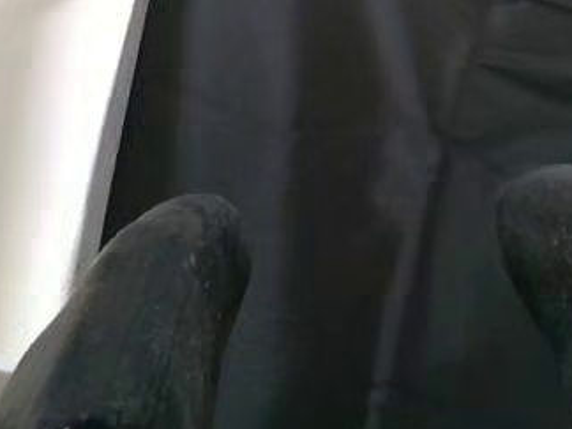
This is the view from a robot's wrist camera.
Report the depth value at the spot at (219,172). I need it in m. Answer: 0.206 metres
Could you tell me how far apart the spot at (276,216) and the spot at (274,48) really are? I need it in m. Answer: 0.102 metres
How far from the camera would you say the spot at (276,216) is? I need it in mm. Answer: 194 millimetres
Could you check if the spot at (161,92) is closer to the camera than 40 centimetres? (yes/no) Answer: yes
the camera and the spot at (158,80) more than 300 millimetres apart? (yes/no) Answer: no
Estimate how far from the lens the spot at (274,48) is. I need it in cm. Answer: 27.2 centimetres
